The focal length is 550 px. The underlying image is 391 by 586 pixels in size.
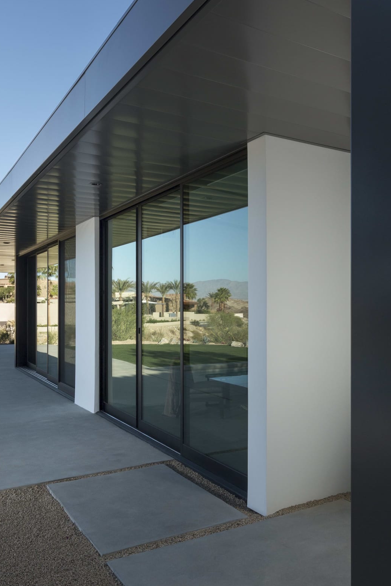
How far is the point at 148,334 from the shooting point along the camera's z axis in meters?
6.49

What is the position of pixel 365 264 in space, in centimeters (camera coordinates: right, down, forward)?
(35, -6, 111)

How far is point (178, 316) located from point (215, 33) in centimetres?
345

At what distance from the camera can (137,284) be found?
6.78 metres

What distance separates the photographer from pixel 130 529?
12.5ft

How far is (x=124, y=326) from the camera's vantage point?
719 centimetres

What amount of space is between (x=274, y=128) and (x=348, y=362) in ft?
7.00

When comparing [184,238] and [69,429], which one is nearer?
[184,238]

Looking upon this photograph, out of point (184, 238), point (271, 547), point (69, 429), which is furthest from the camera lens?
point (69, 429)

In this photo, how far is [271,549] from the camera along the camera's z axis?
3.40 m

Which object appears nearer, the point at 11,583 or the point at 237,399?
the point at 11,583

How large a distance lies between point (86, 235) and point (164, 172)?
122 inches

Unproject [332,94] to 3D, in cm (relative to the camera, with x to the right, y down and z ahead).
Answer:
(79, -114, 315)

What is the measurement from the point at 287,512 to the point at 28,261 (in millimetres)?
10980

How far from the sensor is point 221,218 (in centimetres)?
494

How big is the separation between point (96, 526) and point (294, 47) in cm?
326

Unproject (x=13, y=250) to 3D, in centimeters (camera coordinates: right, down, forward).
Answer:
(-415, -95, 1342)

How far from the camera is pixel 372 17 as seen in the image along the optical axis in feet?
3.71

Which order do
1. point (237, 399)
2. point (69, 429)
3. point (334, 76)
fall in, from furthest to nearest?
point (69, 429) → point (237, 399) → point (334, 76)

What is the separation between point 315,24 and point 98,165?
3.03 metres

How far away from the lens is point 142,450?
5.86 metres

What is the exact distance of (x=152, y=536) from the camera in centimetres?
368
